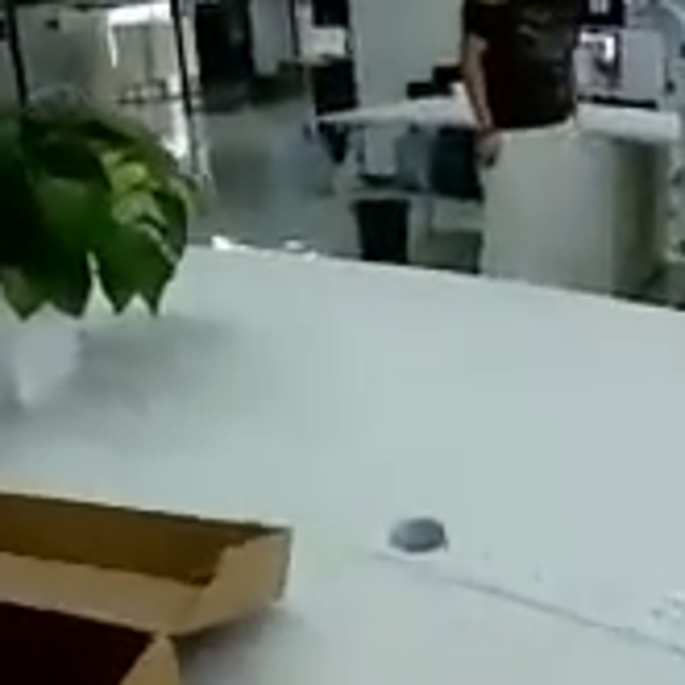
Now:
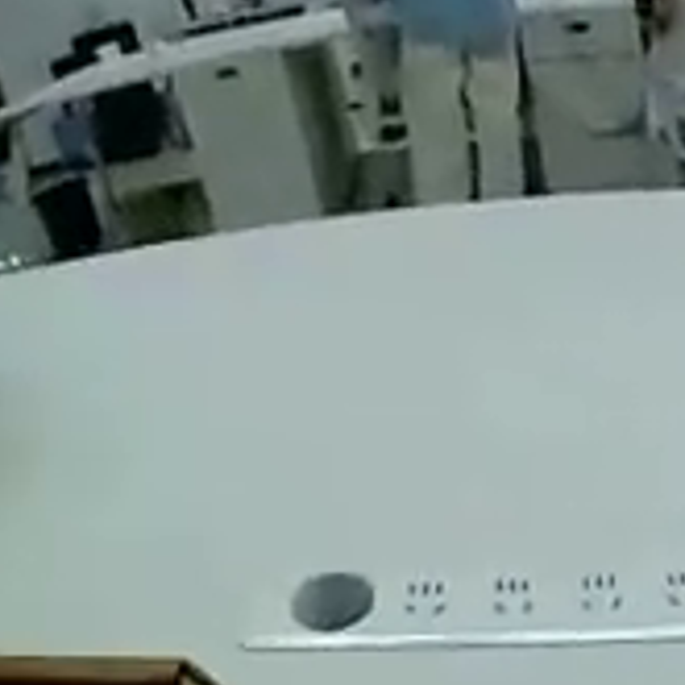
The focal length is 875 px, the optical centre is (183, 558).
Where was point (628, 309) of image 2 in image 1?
out of view
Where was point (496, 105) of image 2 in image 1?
out of view
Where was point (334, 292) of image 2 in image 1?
[539, 345]
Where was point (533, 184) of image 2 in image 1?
out of view
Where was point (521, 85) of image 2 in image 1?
out of view
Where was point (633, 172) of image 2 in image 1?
out of view
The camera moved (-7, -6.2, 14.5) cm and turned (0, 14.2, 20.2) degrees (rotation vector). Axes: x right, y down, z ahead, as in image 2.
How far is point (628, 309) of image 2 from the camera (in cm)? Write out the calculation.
Match in image 1: out of view, so can't triangulate
Depth ≈ 55.8 cm
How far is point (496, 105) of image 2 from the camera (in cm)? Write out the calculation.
Match in image 1: out of view, so can't triangulate
Depth ≈ 219.8 cm
